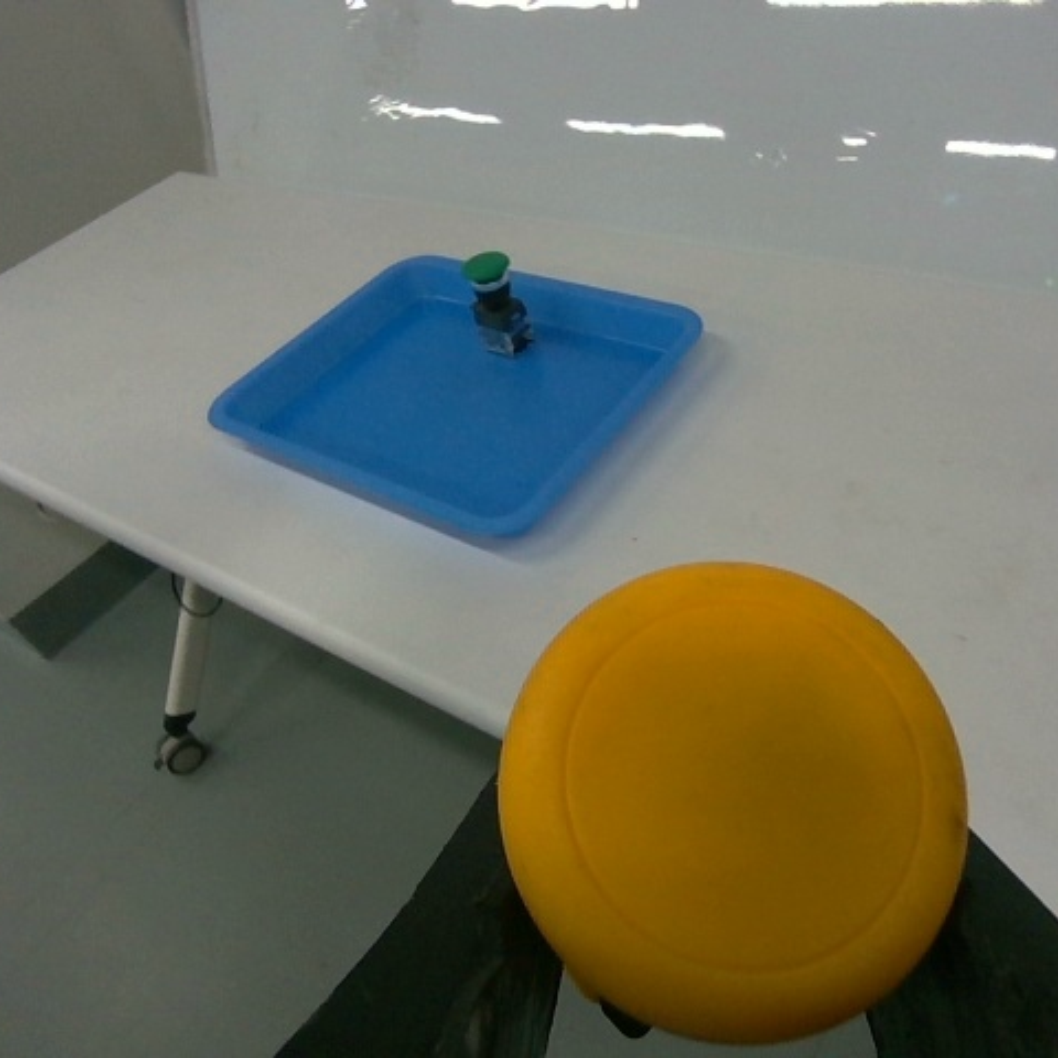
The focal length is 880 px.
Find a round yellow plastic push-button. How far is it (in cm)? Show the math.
Position in the image: (730, 776)
Endpoints: (501, 802), (964, 802)
Size in pixels = 964 − 501 = 463 px
Physical size ≈ 3.8 cm
Depth = focal length × physical size / size in pixels = 880 × 3.8 / 463 = 7.2 cm
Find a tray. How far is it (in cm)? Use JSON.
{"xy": [525, 428], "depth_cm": 64.6}
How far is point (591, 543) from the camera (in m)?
0.556
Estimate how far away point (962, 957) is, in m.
0.067
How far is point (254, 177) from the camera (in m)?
1.110
